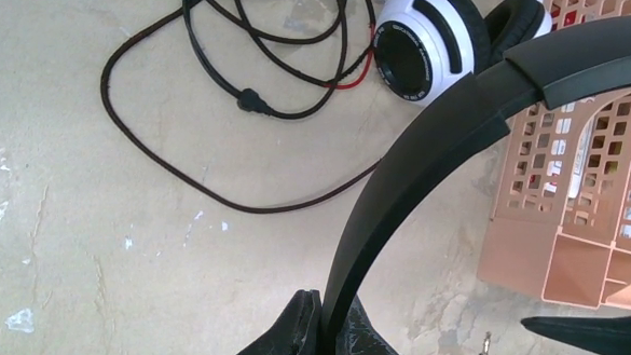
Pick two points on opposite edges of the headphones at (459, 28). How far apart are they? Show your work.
Actual span ≈ 14.5 cm
Edges: (375, 33), (551, 24)
Span in pixels = √((551 − 375)² + (33 − 24)²) = 176 px
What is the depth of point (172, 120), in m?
0.346
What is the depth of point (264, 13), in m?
0.368
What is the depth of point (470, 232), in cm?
48.7
